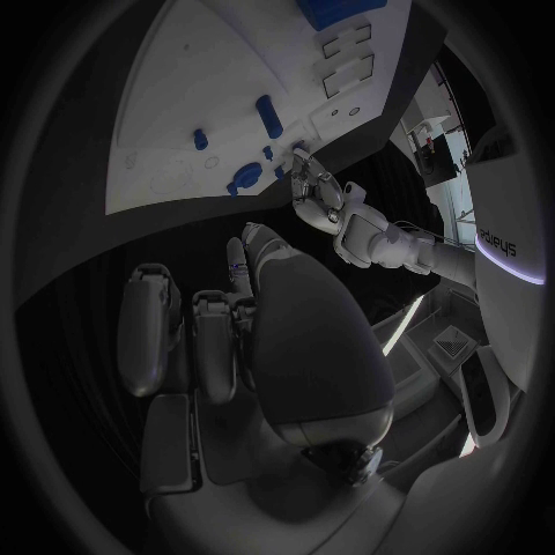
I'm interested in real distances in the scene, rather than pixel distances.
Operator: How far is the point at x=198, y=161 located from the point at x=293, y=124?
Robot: 154 millimetres
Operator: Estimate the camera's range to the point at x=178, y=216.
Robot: 299 millimetres
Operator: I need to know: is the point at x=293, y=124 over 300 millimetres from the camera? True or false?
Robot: false
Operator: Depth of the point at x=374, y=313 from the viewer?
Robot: 1143 millimetres
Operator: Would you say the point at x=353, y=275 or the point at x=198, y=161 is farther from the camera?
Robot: the point at x=353, y=275
